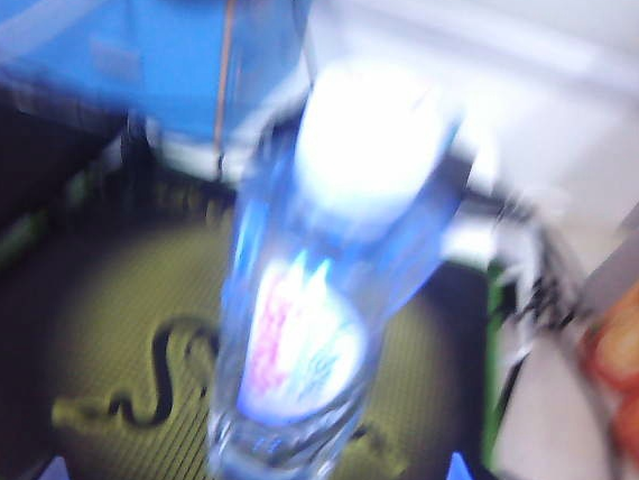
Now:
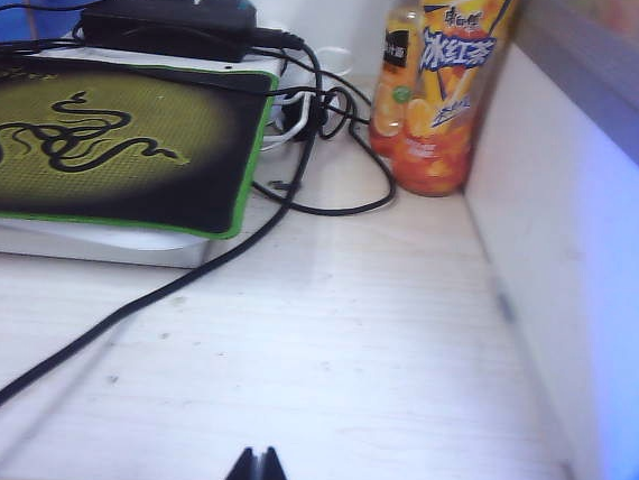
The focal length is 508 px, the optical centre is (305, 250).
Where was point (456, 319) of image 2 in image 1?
out of view
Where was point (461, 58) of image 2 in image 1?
out of view
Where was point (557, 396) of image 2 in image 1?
out of view
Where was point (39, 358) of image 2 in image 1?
out of view
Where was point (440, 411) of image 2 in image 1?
out of view
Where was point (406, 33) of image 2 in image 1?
out of view
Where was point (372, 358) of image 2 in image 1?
out of view
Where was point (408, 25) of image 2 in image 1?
out of view
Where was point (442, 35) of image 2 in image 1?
out of view
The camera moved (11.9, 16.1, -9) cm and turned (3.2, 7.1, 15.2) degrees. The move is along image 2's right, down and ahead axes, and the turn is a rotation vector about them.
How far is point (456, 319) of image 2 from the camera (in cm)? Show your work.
Same point in image 1: out of view, so can't triangulate
Estimated depth ≈ 32.9 cm
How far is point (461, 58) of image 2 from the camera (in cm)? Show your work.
Same point in image 1: out of view, so can't triangulate
Estimated depth ≈ 37.6 cm
